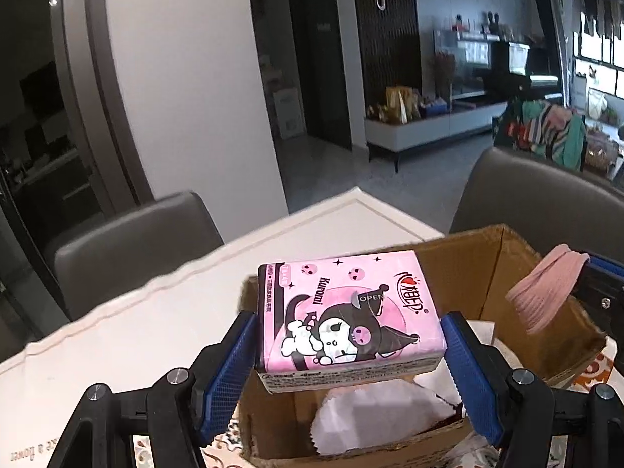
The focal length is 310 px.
**How far apart are the pink tissue pack at 343,321 and the box at 471,271 in real space, point to point? I need it in cm.**
20.6 centimeters.

**is the pink tissue pack at 343,321 over 10 centimeters wide
True or false?**
False.

**Which one is closer up, the pink tissue pack at 343,321 or the box at 471,271?**
The pink tissue pack.

